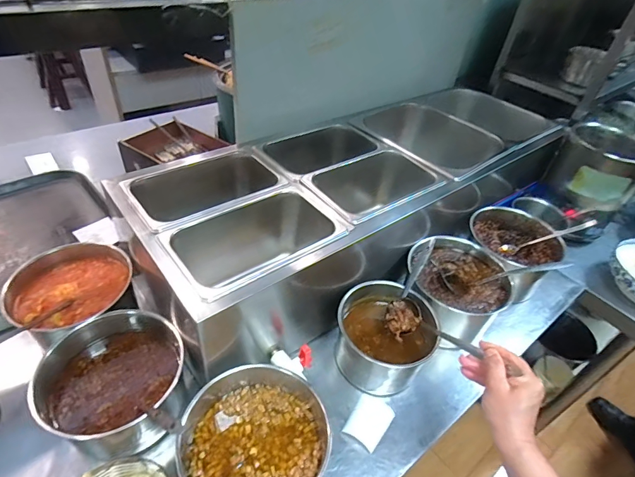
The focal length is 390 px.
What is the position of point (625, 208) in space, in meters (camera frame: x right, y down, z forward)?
(0.853, -0.083, 1.070)

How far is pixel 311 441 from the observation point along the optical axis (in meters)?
0.530

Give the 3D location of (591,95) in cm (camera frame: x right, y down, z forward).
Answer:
(70.8, -36.8, 99.9)

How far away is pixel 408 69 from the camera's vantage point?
1.377 meters

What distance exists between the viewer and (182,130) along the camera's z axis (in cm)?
104.2

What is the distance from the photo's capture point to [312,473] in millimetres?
503

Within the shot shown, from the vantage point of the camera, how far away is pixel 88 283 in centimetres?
66.7

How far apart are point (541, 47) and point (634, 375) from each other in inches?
49.50

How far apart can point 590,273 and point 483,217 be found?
0.277 metres

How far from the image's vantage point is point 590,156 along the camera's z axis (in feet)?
3.227

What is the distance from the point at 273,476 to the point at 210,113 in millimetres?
879

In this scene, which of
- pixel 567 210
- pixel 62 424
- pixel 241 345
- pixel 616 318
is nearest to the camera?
pixel 62 424

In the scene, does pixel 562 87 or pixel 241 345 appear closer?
pixel 241 345

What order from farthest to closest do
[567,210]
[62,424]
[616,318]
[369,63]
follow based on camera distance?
[369,63] → [567,210] → [616,318] → [62,424]

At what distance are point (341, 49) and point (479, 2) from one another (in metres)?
0.512

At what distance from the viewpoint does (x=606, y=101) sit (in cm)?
140.4

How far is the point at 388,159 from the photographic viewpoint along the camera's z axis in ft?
2.675

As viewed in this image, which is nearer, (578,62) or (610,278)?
(610,278)

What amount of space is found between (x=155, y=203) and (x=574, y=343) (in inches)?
52.23

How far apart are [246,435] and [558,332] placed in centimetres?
116.2

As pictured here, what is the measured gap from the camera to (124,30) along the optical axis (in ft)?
4.604

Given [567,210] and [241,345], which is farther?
[567,210]

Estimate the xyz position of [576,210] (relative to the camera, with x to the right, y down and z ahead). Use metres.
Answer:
(0.647, -0.070, 0.967)
